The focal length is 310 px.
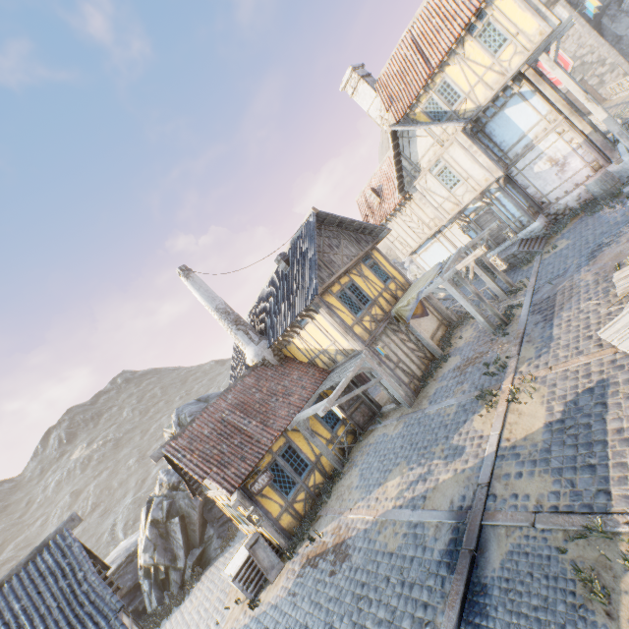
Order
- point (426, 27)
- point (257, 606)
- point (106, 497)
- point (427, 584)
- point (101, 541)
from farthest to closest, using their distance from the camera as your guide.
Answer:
point (106, 497) → point (101, 541) → point (426, 27) → point (257, 606) → point (427, 584)

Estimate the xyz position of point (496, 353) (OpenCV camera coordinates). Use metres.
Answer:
(6.33, 1.35, 10.91)

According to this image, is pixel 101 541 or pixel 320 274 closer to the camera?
pixel 320 274

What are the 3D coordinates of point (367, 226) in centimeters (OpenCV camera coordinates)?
(264, -442, 1580)

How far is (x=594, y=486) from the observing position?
5199 millimetres

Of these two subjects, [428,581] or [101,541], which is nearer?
[428,581]

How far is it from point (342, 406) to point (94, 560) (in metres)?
10.3

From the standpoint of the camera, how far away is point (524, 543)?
535 centimetres

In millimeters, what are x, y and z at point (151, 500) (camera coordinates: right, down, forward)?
(-9641, 11039, 18641)

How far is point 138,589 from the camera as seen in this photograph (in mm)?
17875

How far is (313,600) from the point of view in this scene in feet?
26.9

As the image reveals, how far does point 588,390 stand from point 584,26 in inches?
1963

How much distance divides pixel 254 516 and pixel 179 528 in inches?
405

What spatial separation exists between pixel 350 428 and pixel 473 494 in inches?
299

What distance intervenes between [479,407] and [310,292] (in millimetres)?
6898

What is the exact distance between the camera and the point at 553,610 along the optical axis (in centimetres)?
437

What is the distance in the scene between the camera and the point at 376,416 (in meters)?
14.4

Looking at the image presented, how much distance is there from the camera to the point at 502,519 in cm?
595

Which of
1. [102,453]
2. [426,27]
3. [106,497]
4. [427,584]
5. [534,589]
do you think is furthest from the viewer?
[102,453]

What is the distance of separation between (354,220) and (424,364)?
7.50 m

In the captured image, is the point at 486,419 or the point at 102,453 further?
the point at 102,453

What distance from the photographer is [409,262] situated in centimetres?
5759

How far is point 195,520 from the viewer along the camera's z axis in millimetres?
17172
